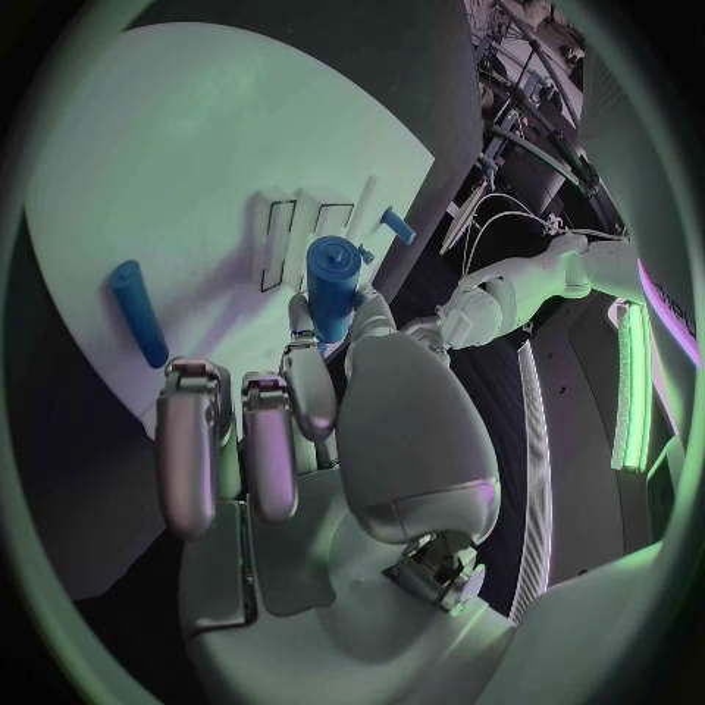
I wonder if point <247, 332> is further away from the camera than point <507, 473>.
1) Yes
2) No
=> 2)
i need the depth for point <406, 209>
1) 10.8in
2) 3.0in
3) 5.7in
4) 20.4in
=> 1)
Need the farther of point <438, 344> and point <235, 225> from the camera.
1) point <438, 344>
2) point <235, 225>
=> 1)
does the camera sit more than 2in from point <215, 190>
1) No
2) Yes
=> 2)
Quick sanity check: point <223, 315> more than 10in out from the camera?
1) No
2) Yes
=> 1)
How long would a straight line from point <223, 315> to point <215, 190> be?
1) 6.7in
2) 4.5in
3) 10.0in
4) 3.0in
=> 4)
